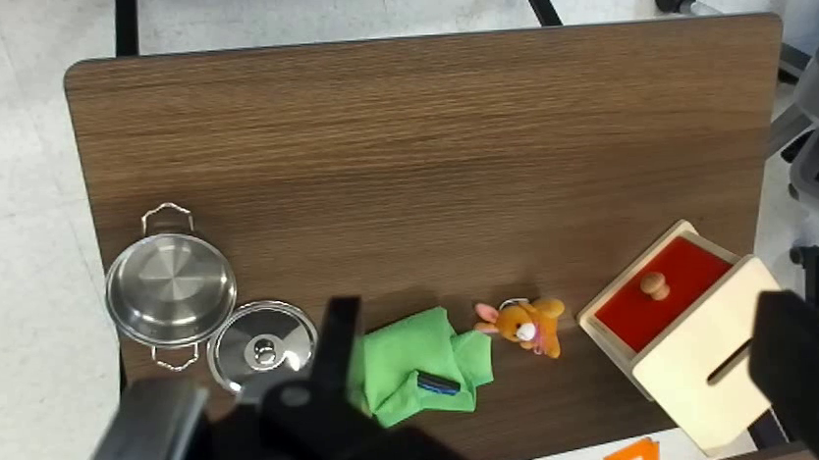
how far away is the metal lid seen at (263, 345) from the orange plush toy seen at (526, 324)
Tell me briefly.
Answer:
Looks like 0.242 m.
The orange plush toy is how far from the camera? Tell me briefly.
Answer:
Depth: 0.677 m.
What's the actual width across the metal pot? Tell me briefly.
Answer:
Probably around 0.099 m.
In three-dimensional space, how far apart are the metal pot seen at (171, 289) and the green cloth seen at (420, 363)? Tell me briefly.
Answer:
Looks like 0.227 m.
